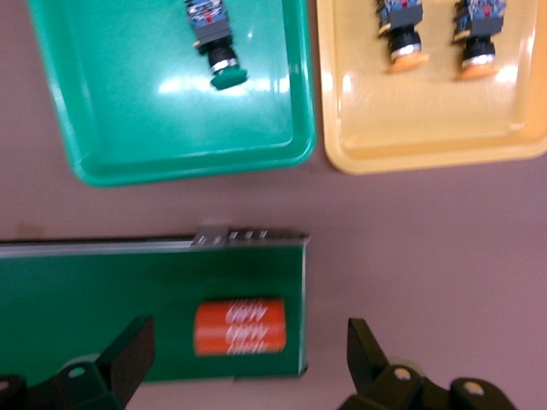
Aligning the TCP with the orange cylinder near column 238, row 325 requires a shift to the left.
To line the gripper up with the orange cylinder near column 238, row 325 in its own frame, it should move 2.3 cm left and 7.1 cm down.
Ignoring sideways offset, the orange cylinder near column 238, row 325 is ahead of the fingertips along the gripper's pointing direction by 14.3 cm.
